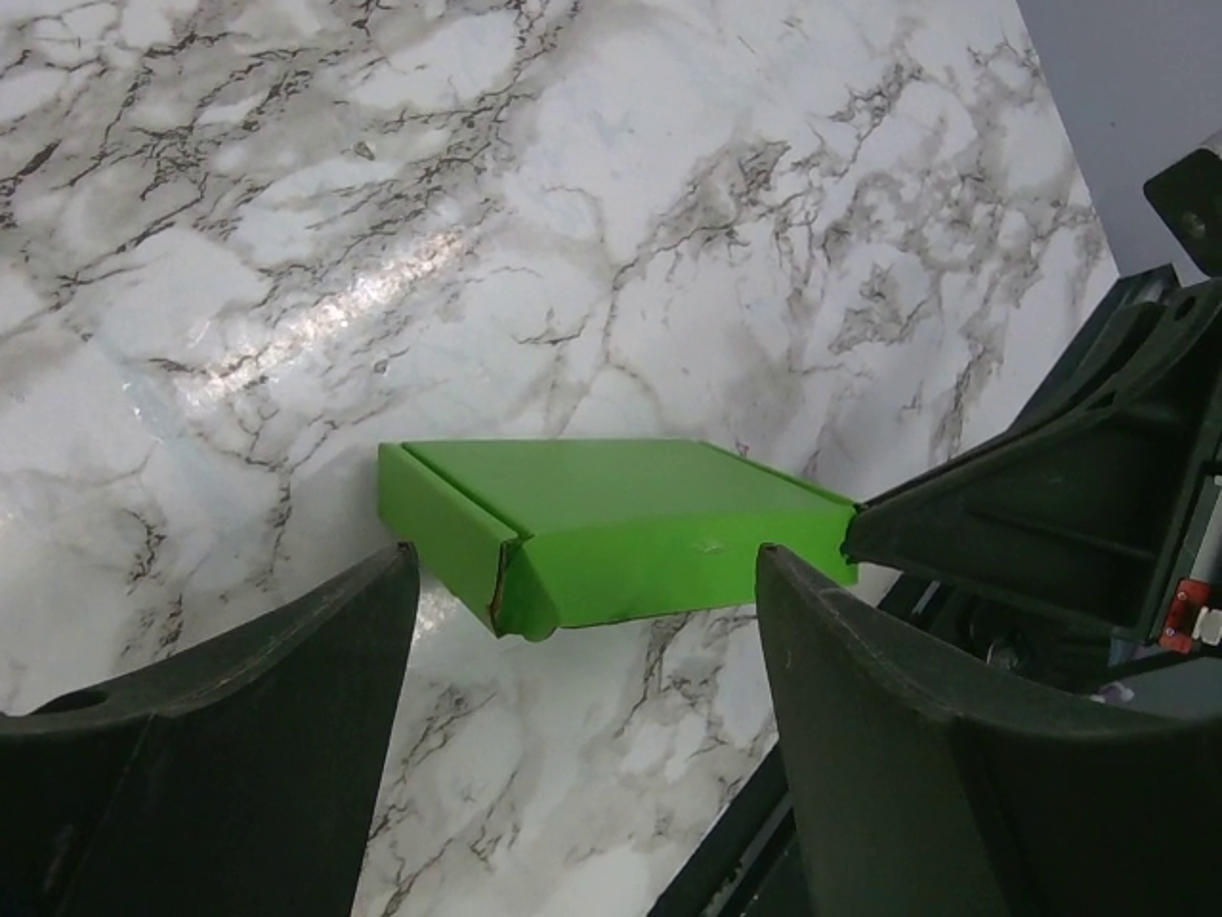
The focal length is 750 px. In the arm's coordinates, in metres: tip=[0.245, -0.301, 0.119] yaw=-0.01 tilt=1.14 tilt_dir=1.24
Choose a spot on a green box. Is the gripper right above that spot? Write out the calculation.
Green box: pixel (548, 533)
Spot straight below the gripper: (553, 563)
Error right in the picture ≈ -0.001 m
Error up in the picture ≈ 0.007 m
Picture right, in the arm's axes = (cos(yaw), sin(yaw)) = (cos(-0.01), sin(-0.01)) = (1.000, -0.010)
Picture up, in the arm's axes = (-sin(yaw), cos(yaw)) = (0.010, 1.000)
Move = error right × picture right + error up × picture up = -0.001 × (1.000, -0.010) + 0.007 × (0.010, 1.000) = (-0.001, 0.007) m
New position = tip + move = (0.245, -0.301) + (-0.001, 0.007) = (0.244, -0.294) m
Length of the move = √((-0.001)² + 0.007²) = 0.007 m
Lined up (within 0.02 m)? 0.007 < 0.02, so yes
